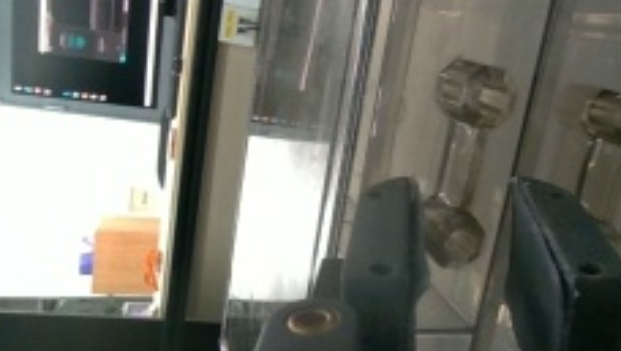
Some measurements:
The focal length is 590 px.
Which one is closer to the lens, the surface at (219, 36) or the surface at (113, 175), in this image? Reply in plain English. Between the surface at (219, 36) and the surface at (113, 175), the one that comes first in depth is the surface at (219, 36).
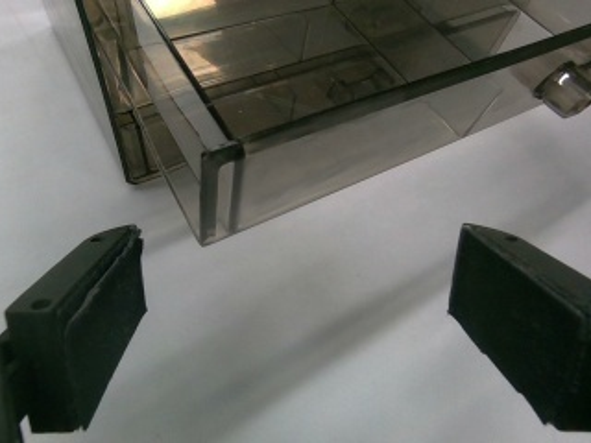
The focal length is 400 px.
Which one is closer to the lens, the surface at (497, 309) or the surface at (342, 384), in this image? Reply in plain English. Between the surface at (497, 309) and the surface at (342, 384), the one that comes first in depth is the surface at (497, 309).
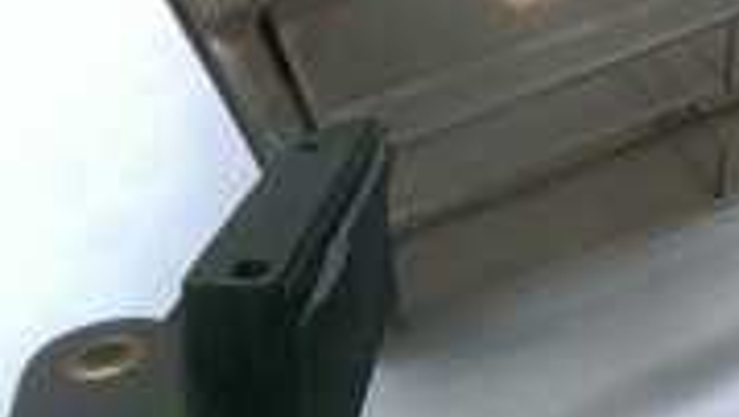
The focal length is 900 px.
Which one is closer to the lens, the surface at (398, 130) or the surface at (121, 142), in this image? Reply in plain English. Between the surface at (398, 130) and the surface at (121, 142), the one that comes first in depth is the surface at (398, 130).
